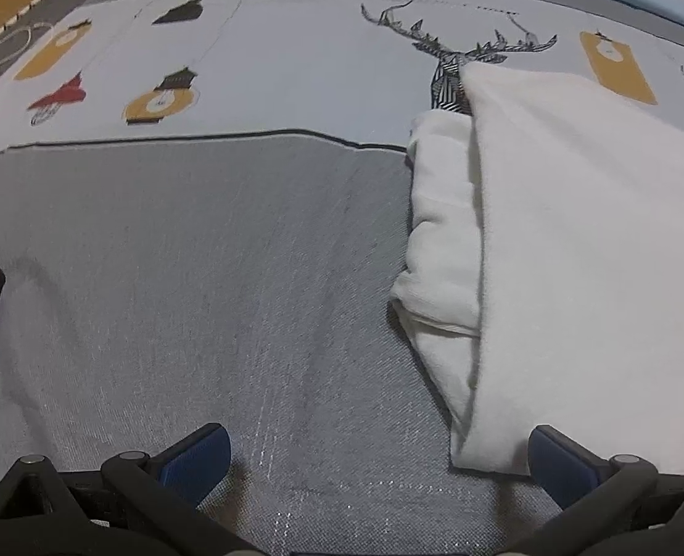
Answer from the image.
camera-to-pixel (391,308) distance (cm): 22.2
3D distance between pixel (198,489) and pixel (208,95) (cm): 30.5
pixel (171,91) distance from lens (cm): 34.4
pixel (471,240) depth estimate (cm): 20.4
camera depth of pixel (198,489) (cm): 11.4
